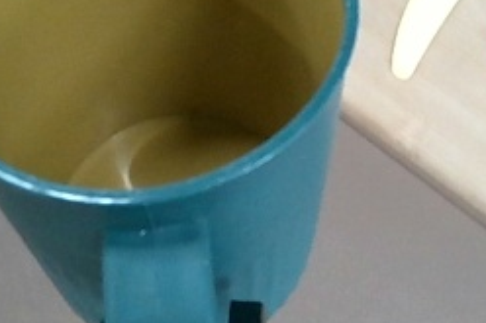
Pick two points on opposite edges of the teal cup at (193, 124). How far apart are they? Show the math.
Real size ≈ 7.0 cm
Edge pixels: (21, 237), (357, 19)
Size in the image = √((357 - 21)² + (237 - 19)²) = 401 px
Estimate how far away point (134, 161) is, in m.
0.21
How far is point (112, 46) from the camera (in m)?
0.18
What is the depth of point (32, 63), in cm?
17.3
